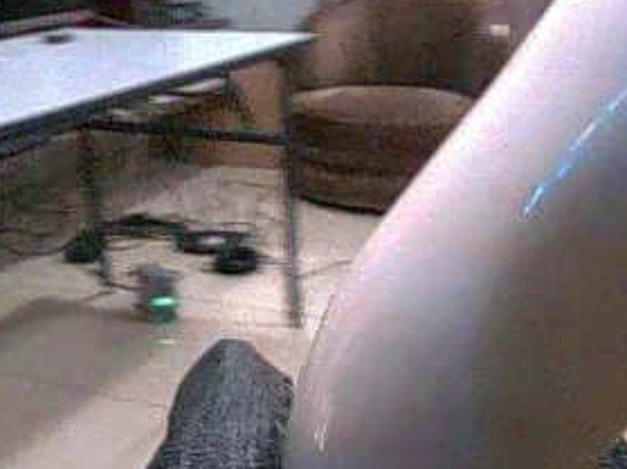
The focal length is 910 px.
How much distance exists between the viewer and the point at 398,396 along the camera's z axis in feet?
0.207

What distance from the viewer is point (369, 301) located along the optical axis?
0.067 meters

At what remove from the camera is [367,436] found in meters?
0.065

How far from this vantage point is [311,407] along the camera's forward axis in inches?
2.77

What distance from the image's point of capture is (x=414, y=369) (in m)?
0.062

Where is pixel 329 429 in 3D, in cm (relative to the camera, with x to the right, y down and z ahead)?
(0.1, 1.5, 6.7)

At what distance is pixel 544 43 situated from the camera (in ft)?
0.219

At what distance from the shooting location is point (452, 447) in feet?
0.202

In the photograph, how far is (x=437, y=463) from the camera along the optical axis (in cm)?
6.2

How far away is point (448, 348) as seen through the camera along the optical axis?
6.1cm
